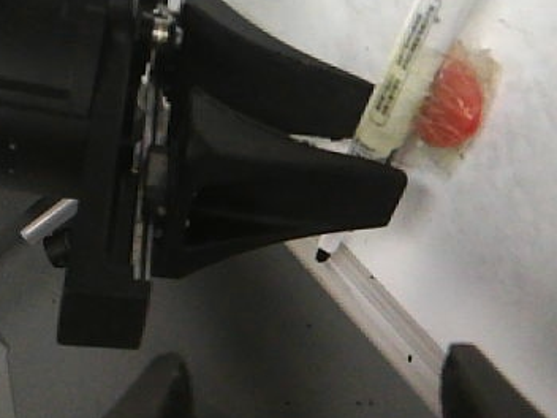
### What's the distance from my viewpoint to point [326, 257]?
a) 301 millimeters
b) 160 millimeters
a

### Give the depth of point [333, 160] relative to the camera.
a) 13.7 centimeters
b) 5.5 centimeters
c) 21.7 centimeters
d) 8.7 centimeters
c

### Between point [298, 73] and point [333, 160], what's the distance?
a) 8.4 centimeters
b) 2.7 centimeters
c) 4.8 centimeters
c

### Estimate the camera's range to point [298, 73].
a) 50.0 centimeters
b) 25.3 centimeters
b

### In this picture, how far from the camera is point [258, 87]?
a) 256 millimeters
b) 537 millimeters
a

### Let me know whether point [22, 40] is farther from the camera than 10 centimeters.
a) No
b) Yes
b

